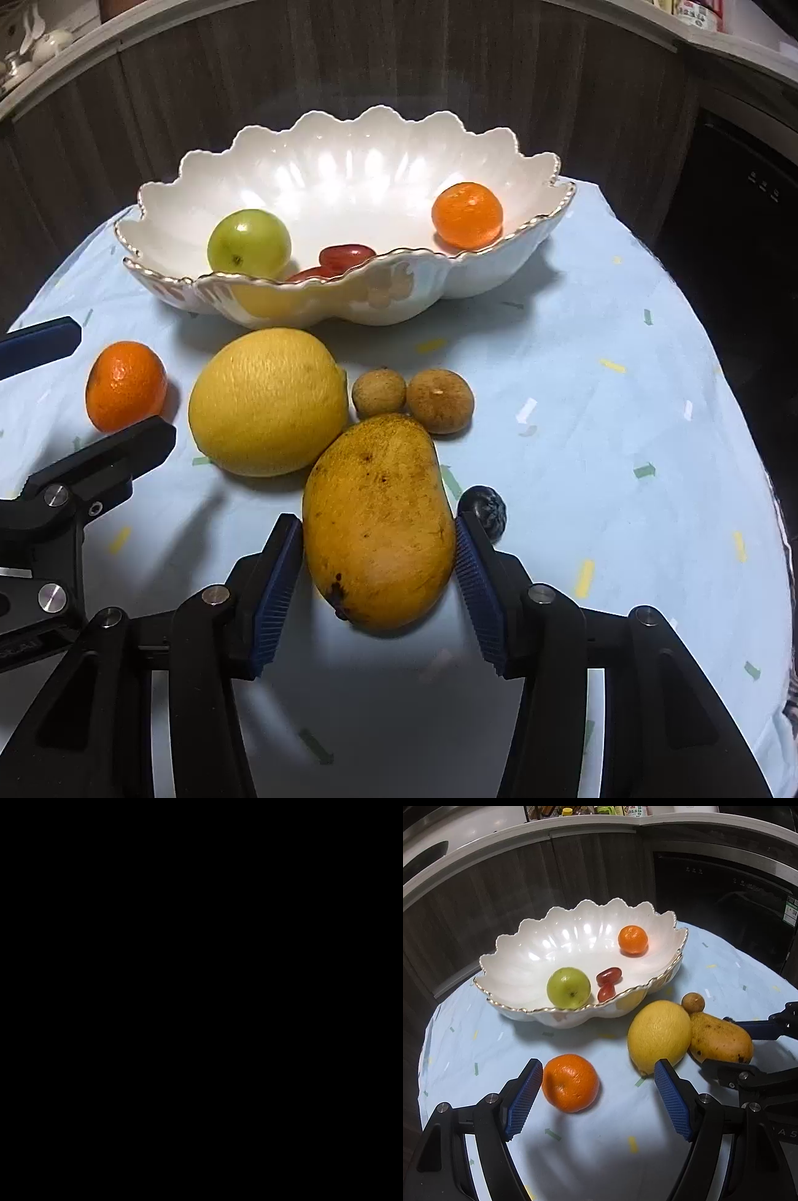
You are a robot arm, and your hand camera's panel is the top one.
How far is the white scalloped bowl at (491, 269) located from the point at (152, 259), in cm? Round it.
About 18 centimetres.
Under 9.7 centimetres from the camera, the white scalloped bowl at (491, 269)? Write 1 for yes and 0 for no.
0
What's the camera's distance to the small orange at (467, 215), in cm? Round it.
About 20 centimetres.
Is the distance from the camera to the big yellow citrus at (267, 402) greater than the distance to the green apple at (249, 242)? Write 1 for yes and 0 for no.
0
What's the camera depth reading for the light blue cloth at (614, 491), in cm? Round it.
About 14 centimetres.
Is the point at (277, 679) out past 20 centimetres from the camera? Write 1 for yes and 0 for no.
0
Distance of the point at (286, 695) from the lens, in cm? Round it.
About 9 centimetres.
Say the depth of the mango at (379, 522). Measure in cm. Round it.
About 10 centimetres.
